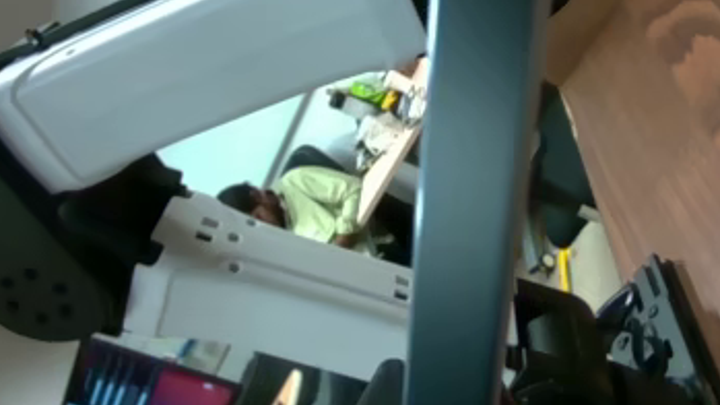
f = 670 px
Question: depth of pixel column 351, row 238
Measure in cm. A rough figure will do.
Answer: The camera is 242 centimeters from pixel column 351, row 238.

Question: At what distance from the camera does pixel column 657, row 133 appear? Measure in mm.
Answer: 597 millimeters.

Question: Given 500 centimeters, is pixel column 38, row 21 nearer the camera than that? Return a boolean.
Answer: True

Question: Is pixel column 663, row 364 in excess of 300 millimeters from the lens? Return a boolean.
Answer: True

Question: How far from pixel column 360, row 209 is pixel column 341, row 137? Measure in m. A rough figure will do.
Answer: Looks like 0.44 meters.

